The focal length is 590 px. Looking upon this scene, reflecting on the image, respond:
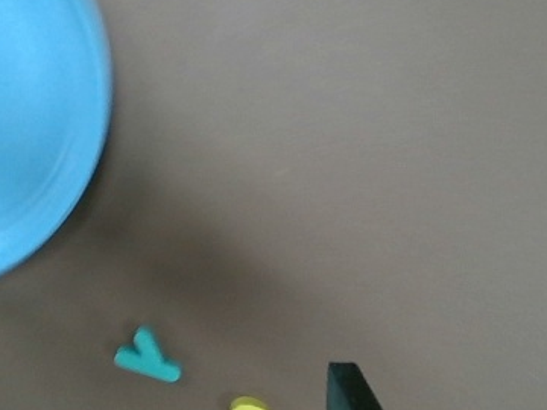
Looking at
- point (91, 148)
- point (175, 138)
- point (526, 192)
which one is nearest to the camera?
point (91, 148)

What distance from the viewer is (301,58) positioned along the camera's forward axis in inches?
11.49

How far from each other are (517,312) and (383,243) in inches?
3.16

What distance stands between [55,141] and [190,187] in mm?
71

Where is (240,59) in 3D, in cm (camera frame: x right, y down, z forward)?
(-1.6, -7.2, 28.8)

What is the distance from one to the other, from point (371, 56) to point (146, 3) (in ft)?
0.38

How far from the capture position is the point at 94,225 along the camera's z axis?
0.30m

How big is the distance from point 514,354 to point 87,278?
229mm

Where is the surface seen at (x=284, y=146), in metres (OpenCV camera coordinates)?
(0.005, -0.030, 0.300)

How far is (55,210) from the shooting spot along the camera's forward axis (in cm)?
27.0

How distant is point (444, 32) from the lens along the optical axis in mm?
298

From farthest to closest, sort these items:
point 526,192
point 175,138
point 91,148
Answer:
point 526,192
point 175,138
point 91,148

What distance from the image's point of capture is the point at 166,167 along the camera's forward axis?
0.29m

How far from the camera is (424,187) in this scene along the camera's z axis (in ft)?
1.03

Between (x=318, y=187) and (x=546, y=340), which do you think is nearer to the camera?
(x=318, y=187)

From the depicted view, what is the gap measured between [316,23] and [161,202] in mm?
119

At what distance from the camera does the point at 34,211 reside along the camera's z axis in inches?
10.99

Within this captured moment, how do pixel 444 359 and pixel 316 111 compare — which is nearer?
pixel 316 111

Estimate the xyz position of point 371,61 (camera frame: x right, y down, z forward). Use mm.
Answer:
(48, -72, 296)

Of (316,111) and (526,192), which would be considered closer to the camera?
(316,111)

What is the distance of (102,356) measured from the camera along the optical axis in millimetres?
311

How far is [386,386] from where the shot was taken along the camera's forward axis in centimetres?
33.3

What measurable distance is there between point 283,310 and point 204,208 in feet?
0.22
